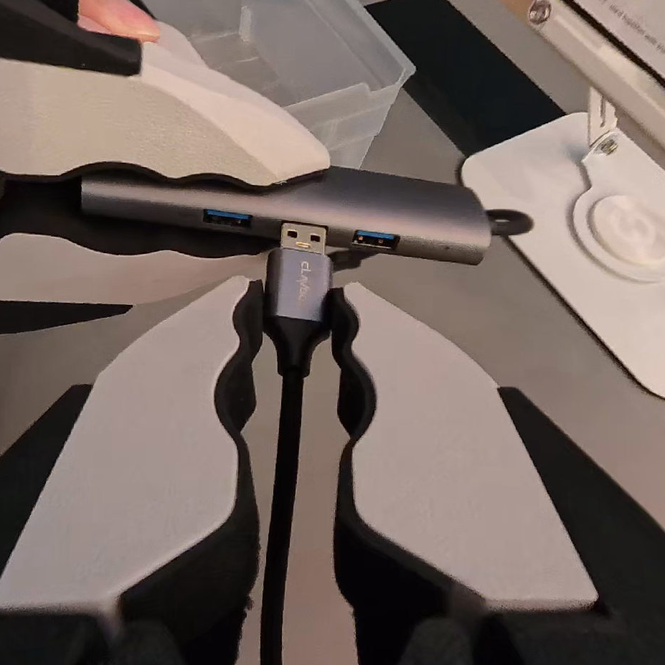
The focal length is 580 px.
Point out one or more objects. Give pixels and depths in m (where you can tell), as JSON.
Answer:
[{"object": "clear plastic bin", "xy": [246, 18]}, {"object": "grey hub", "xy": [358, 208], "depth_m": 0.155}, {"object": "black usb cable", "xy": [281, 488]}]

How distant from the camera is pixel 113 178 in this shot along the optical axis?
0.137m

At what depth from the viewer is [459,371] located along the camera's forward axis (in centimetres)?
10.0

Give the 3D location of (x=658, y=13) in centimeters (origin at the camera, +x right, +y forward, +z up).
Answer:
(15.6, 28.5, 15.5)

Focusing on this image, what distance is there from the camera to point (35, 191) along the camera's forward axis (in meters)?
0.143

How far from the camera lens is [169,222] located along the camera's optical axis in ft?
0.477

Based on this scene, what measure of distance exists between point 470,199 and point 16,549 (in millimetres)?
143

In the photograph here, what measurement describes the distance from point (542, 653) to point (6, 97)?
13.2 cm

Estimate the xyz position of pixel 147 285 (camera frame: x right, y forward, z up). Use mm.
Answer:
(-52, 158, 13)

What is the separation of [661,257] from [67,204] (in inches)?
16.20

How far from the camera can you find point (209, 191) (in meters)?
0.143

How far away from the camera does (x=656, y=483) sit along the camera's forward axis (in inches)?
13.89

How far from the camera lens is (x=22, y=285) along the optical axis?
0.487 ft

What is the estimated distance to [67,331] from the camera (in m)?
0.327
